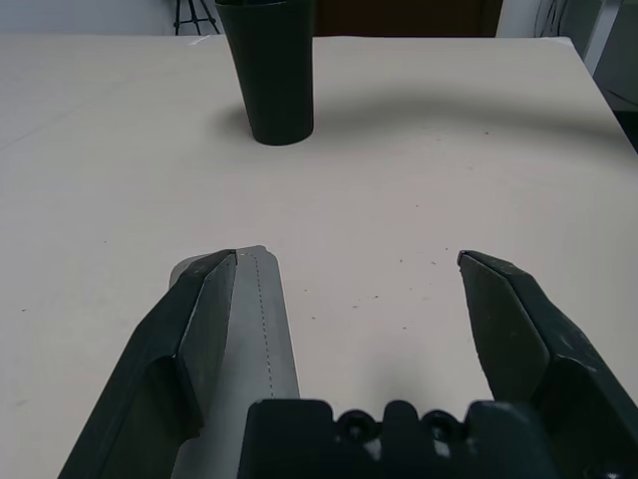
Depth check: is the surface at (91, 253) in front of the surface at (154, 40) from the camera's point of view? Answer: yep
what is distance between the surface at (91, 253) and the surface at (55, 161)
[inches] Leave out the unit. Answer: 7
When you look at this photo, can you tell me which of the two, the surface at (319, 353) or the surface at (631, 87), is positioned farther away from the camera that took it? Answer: surface at (631, 87)
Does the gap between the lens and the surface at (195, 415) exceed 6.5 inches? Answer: nope
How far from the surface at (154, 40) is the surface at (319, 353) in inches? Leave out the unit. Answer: 29
